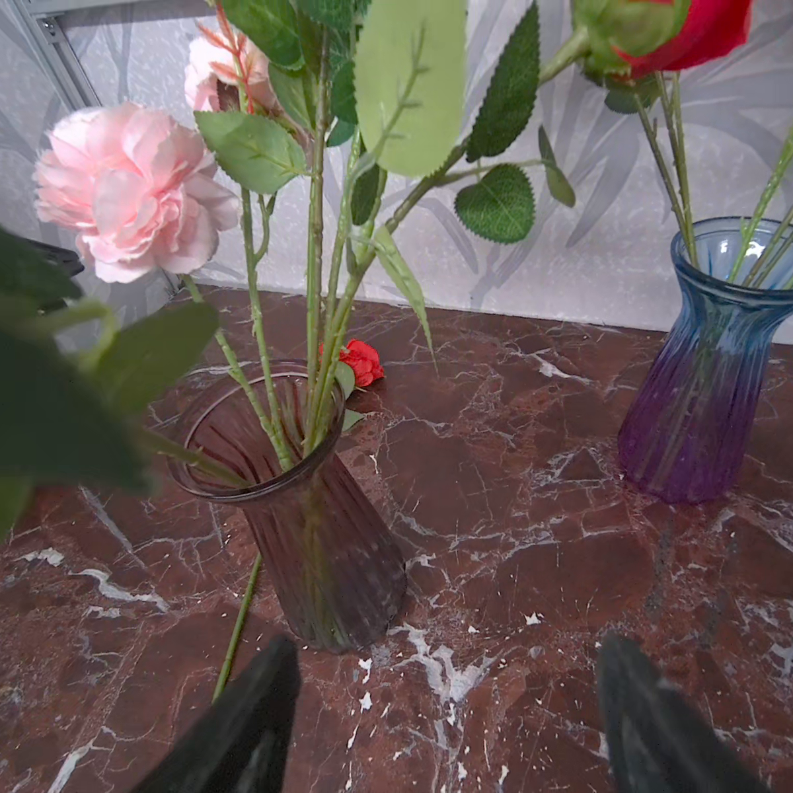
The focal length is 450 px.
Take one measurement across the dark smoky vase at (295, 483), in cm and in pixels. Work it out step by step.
Real span ≈ 21.6 cm
Edge pixels: (217, 383), (397, 614)
Span in pixels = √((397 − 217)² + (614 − 383)²) = 293 px
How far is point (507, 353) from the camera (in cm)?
60.1
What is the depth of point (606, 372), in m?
0.558
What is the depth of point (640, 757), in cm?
7.7
